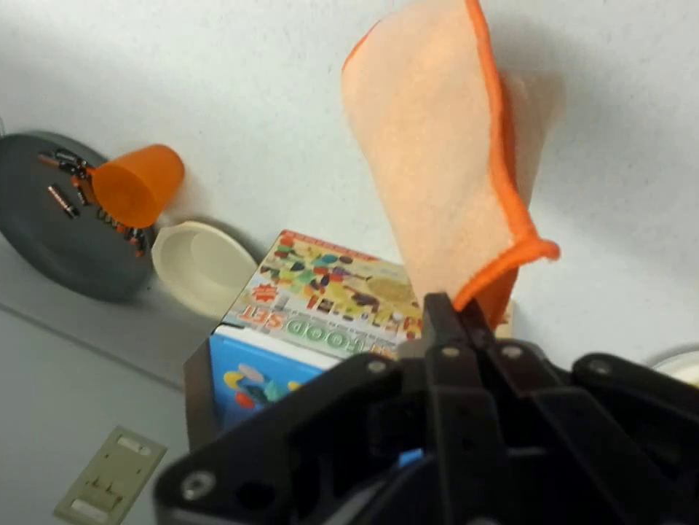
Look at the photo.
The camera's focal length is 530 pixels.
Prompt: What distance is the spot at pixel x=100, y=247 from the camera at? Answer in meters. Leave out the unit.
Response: 0.758

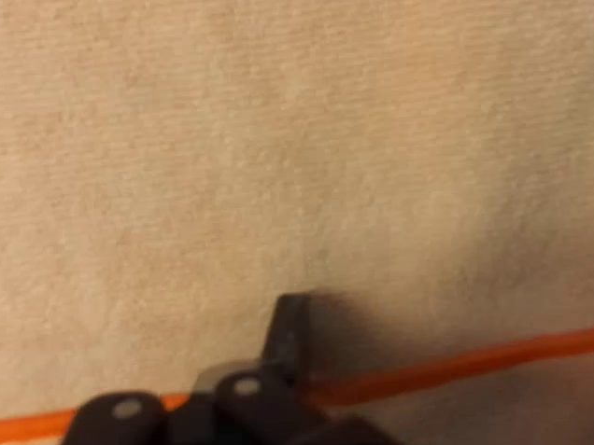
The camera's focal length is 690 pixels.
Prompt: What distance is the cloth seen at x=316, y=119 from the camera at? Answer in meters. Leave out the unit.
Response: 0.160

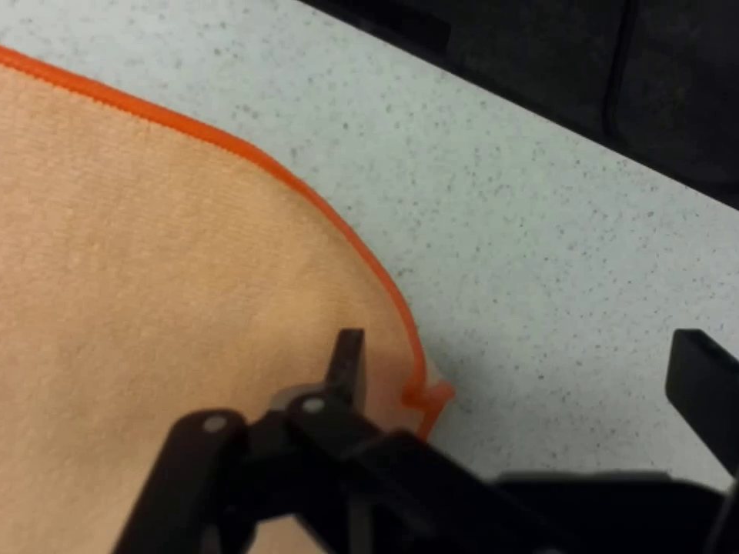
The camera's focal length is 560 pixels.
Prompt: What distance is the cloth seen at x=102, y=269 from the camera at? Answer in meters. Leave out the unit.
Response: 0.178

